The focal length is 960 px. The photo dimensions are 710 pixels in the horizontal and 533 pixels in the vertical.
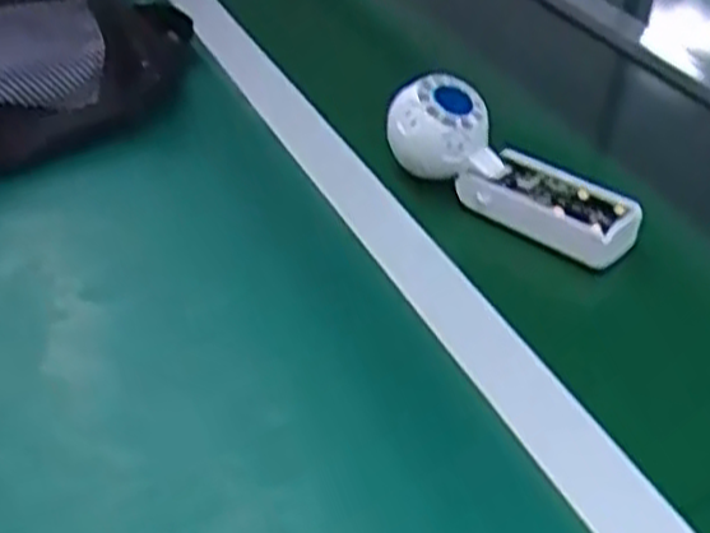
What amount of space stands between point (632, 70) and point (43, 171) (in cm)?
97.6

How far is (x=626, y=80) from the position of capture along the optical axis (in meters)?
1.361

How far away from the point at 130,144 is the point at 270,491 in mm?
261

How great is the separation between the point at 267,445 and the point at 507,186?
9.70 inches

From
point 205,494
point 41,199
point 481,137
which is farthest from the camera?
point 481,137

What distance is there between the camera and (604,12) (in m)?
1.386

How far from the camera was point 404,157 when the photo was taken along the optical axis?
0.626 metres

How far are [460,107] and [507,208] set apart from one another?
72mm

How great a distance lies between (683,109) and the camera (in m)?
1.313

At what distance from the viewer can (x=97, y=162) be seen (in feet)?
1.867

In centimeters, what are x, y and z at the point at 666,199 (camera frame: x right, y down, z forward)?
(45.4, -9.8, 139.4)

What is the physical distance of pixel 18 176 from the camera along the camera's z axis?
571 mm

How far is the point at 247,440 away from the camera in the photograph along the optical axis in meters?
0.414

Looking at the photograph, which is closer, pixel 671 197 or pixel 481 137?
pixel 481 137

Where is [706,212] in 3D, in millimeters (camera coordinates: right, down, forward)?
(510, -79, 1382)

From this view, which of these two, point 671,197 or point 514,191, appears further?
point 671,197

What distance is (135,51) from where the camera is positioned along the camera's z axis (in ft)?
1.924

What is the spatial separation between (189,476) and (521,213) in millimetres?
267

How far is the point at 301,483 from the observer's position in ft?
1.306

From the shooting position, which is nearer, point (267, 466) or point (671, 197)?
point (267, 466)

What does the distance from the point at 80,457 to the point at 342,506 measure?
4.67 inches

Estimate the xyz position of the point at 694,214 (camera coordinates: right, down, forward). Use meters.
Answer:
(0.490, -0.075, 1.379)

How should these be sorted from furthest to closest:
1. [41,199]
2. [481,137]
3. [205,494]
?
[481,137] > [41,199] > [205,494]
